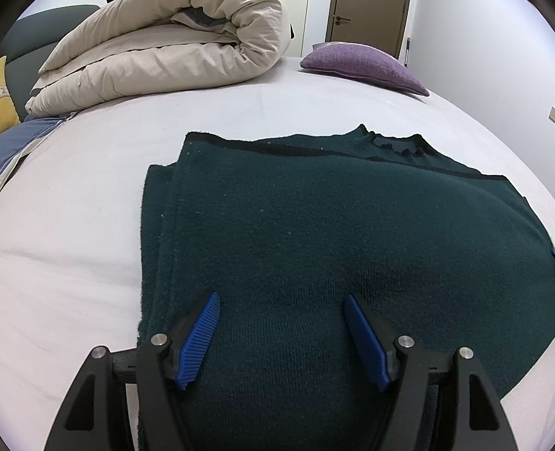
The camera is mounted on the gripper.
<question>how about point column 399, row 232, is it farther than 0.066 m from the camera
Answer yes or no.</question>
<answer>yes</answer>
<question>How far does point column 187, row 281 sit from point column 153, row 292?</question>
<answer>0.021 m</answer>
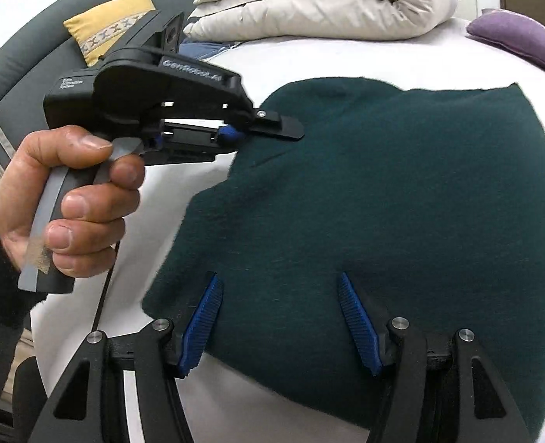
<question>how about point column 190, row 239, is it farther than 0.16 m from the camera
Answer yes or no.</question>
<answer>no</answer>
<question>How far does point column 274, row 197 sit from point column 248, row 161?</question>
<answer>0.029 m</answer>
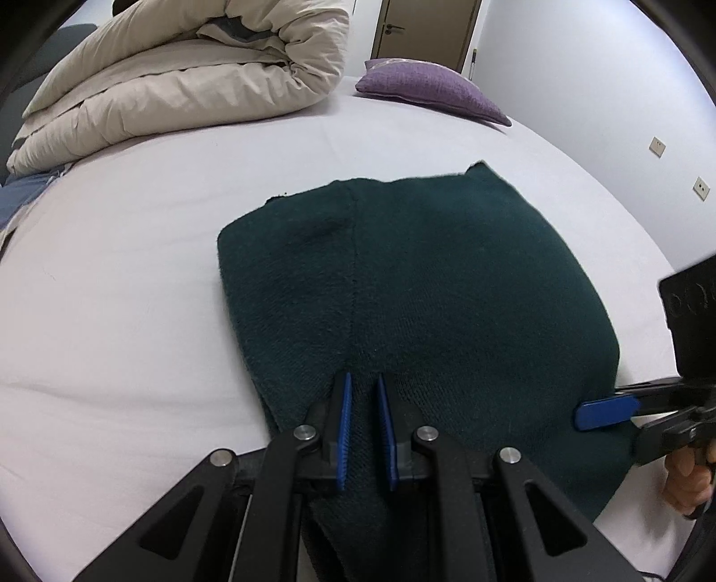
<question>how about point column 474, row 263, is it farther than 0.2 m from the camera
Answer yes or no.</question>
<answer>no</answer>
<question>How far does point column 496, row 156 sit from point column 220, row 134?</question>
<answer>0.461 m</answer>
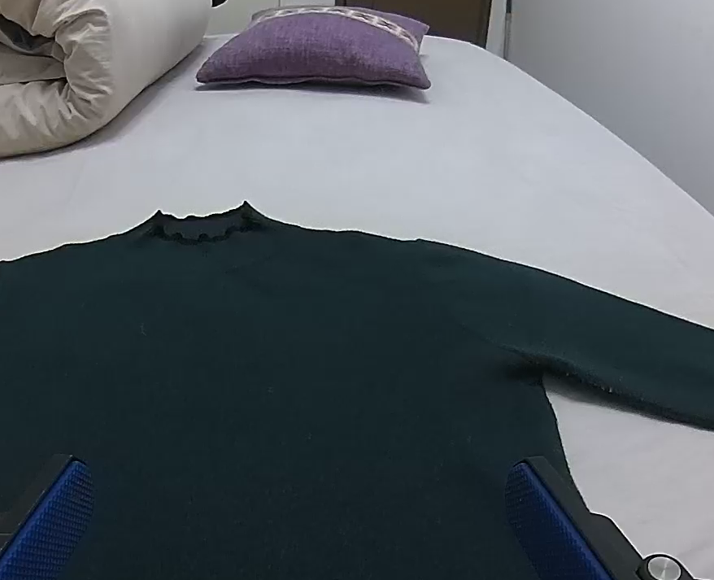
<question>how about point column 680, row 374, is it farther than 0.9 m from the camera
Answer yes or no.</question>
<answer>no</answer>
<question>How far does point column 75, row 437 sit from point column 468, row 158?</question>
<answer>0.605 m</answer>
